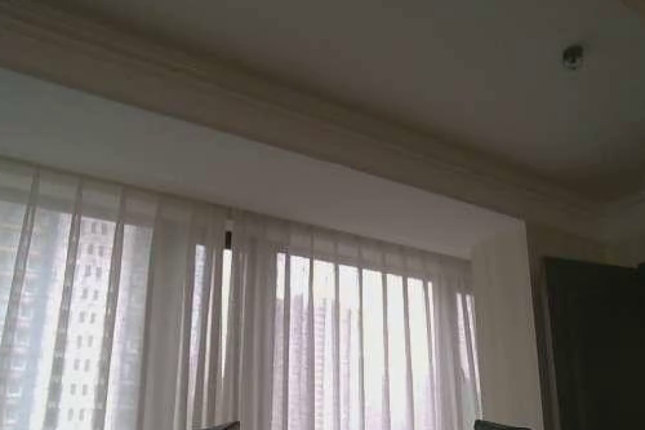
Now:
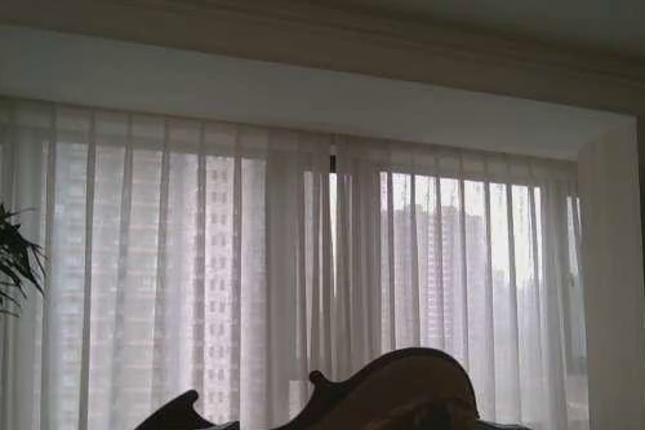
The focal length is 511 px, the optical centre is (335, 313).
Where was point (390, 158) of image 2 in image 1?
[289, 239]
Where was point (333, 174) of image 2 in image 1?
[228, 251]
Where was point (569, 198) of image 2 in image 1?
[459, 294]
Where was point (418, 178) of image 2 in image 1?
[317, 263]
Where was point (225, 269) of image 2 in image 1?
[92, 347]
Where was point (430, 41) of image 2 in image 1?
[341, 124]
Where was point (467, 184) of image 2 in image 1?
[366, 273]
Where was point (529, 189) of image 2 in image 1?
[423, 283]
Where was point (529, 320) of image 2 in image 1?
[425, 415]
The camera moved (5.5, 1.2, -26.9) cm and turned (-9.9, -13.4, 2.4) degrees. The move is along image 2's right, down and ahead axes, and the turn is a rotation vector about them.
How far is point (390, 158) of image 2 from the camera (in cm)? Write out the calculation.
Same point in image 1: (289, 239)
Lens distortion: small
Without the rotation = (289, 239) rotated by (9.9, 13.4, -2.4) degrees = (405, 144)
Parallax in x = 405 − 390 = 15 px
Pixels from centre = 405 − 335 = 70 px
Depth = (focal length × move right − pixels from centre × move ahead) / parallax = (511 × 5.5 − 70 × (-26.9)) / 15 = (2810.5 − (-1883)) / 15 = 4693.5 / 15 = 312.9 cm
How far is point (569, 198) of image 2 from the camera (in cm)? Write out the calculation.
Same point in image 1: (459, 294)
Lens distortion: small
Without the rotation = (459, 294) rotated by (9.9, 13.4, -2.4) degrees = (598, 189)
Parallax in x = 598 − 569 = 29 px
Pixels from centre = 598 − 335 = 263 px
Depth = (focal length × move right − pixels from centre × move ahead) / parallax = (511 × 5.5 − 263 × (-26.9)) / 29 = (2810.5 − (-7074.7)) / 29 = 9885.2 / 29 = 340.9 cm
